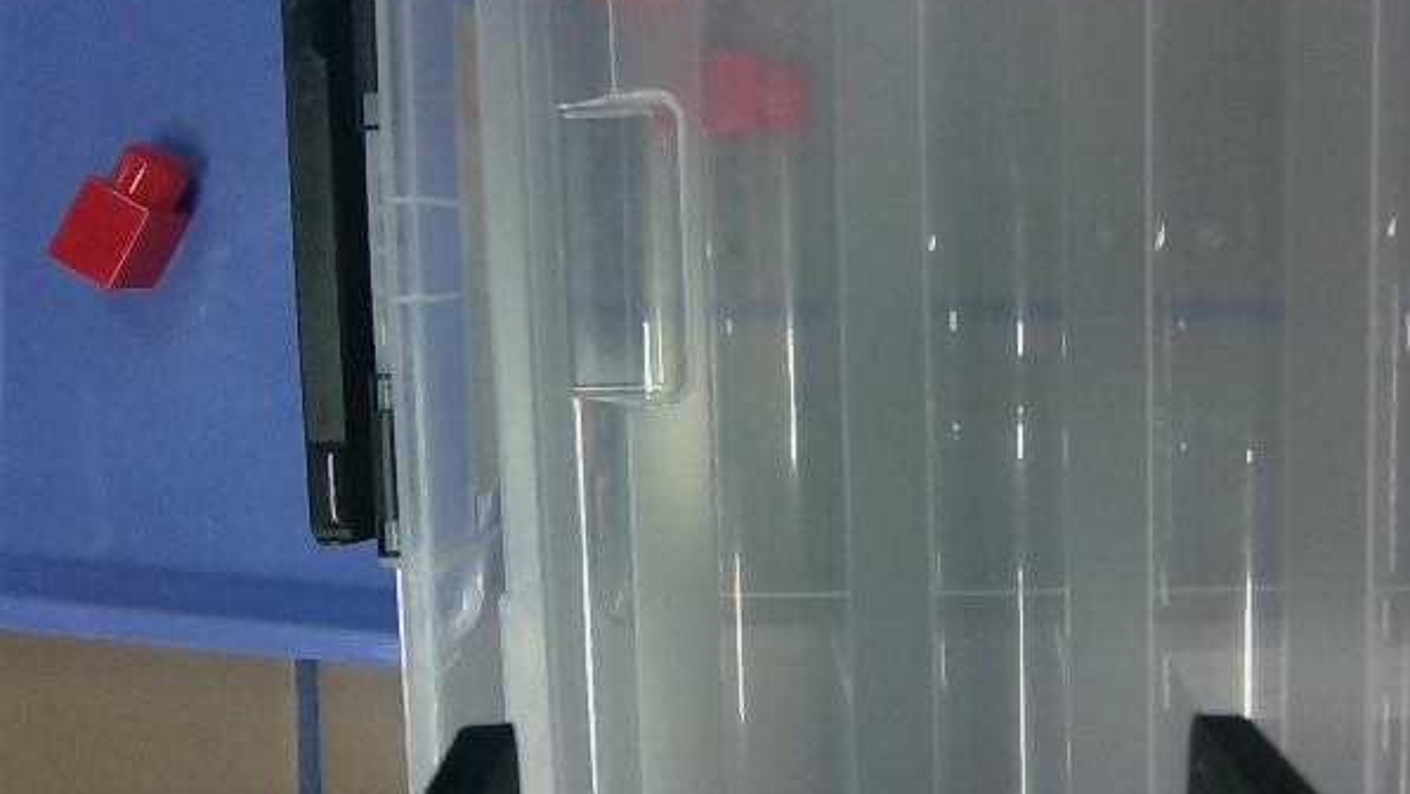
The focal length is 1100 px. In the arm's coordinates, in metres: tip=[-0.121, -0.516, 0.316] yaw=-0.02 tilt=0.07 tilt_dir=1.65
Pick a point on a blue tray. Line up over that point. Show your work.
Blue tray: at (149, 409)
Spot straight below the gripper: (802, 446)
Error right in the image ≈ -0.287 m
Error up in the image ≈ 0.020 m
Image right, in the arm's axes = (cos(yaw), sin(yaw)) = (cos(-0.02), sin(-0.02)) = (1.000, -0.020)
Image up, in the arm's axes = (-sin(yaw), cos(yaw)) = (0.020, 1.000)
Move = error right × image right + error up × image up = -0.287 × (1.000, -0.020) + 0.020 × (0.020, 1.000) = (-0.287, 0.026) m
Target = tip + move = (-0.121, -0.516) + (-0.287, 0.026) = (-0.408, -0.490) m
Distance to move = √((-0.287)² + 0.026²) = 0.288 m
Lined up to begin with (within 0.02 m)? 0.288 ≥ 0.02, so no
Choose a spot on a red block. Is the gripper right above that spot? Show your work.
Red block: at (123, 225)
Spot straight below the gripper: (802, 446)
Error right in the image ≈ -0.277 m
Error up in the image ≈ 0.099 m
Image right, in the arm's axes = (cos(yaw), sin(yaw)) = (cos(-0.02), sin(-0.02)) = (1.000, -0.020)
Image up, in the arm's axes = (-sin(yaw), cos(yaw)) = (0.020, 1.000)
Move = error right × image right + error up × image up = -0.277 × (1.000, -0.020) + 0.099 × (0.020, 1.000) = (-0.275, 0.105) m
Target = tip + move = (-0.121, -0.516) + (-0.275, 0.105) = (-0.396, -0.411) m
Distance to move = √((-0.275)² + 0.105²) = 0.294 m
Lined up (within 0.02 m)? 0.294 ≥ 0.02, so no
